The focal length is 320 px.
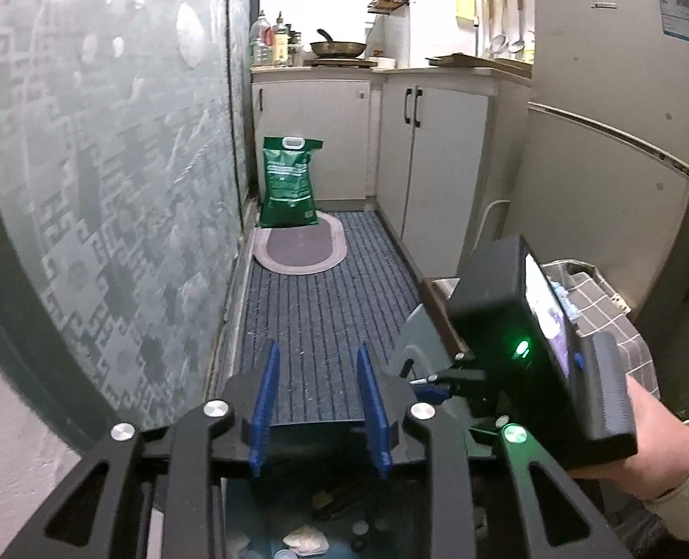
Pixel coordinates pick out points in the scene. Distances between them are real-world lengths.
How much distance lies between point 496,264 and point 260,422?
0.10 m

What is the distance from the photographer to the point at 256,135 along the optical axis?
51.28 inches

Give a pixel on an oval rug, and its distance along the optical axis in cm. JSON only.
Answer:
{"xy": [302, 248], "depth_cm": 128.7}

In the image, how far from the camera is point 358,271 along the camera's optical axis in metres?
1.18

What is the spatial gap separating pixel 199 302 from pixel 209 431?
568 millimetres

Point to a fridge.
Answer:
(614, 134)

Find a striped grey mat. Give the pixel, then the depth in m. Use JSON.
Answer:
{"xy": [320, 310], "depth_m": 0.991}

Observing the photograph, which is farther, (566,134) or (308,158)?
(308,158)

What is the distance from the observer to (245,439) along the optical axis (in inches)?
2.79

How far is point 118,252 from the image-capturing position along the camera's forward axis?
278 mm

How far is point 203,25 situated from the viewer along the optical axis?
474 millimetres

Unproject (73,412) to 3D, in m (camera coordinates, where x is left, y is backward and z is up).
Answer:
(0.209, -0.163, -0.109)

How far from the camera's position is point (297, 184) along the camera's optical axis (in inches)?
53.72

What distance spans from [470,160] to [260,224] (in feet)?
3.29

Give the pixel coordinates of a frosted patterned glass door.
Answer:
[113,186]

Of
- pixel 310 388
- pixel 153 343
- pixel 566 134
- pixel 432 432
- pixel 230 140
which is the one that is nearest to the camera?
pixel 432 432

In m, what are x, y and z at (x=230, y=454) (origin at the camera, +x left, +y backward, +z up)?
(0.027, -0.065, -0.043)

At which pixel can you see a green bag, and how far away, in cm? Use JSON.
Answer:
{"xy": [289, 181], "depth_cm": 134.8}

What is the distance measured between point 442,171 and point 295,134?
0.79 m

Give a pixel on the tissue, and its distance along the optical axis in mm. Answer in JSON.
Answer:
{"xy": [305, 540], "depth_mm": 426}

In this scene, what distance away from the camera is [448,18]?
1.05 m

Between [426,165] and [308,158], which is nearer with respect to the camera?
[426,165]

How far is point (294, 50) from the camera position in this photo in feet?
4.01
